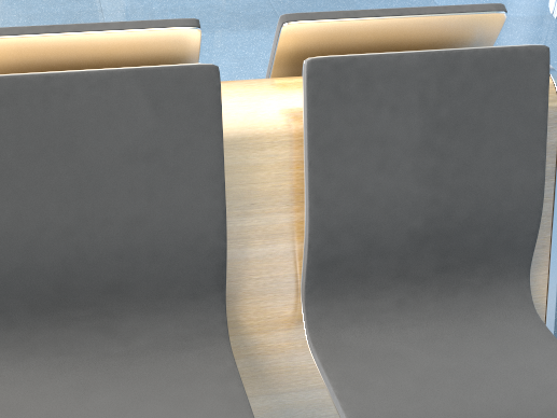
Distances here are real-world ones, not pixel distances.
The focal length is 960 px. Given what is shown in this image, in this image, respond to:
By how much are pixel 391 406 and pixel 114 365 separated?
52 centimetres

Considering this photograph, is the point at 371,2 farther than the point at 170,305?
Yes

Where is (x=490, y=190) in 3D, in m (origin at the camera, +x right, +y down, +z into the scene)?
(0.42, -0.04, 1.93)

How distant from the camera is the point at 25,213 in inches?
67.2

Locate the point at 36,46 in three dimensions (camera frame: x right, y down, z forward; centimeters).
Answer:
(-47, -31, 183)

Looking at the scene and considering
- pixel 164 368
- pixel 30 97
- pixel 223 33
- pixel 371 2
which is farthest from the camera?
pixel 371 2

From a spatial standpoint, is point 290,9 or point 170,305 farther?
point 290,9

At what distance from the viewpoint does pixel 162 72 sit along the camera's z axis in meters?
1.71

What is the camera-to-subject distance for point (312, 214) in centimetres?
185

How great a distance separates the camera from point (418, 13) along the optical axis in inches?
78.5

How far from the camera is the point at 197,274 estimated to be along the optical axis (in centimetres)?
184

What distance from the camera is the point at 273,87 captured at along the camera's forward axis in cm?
190

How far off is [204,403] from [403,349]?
425 mm

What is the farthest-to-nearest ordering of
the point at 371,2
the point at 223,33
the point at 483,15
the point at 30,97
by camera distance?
the point at 371,2 > the point at 223,33 > the point at 483,15 > the point at 30,97

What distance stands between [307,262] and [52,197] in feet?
1.69

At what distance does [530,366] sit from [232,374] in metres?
0.58

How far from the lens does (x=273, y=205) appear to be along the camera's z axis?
1.90 metres

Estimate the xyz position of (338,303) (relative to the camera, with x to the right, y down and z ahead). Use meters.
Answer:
(0.12, 0.19, 1.94)

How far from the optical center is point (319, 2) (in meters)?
4.25

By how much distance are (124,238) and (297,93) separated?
1.48 ft

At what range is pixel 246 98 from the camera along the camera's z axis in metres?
1.87

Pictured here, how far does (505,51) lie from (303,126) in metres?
0.42

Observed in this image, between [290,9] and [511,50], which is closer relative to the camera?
[511,50]
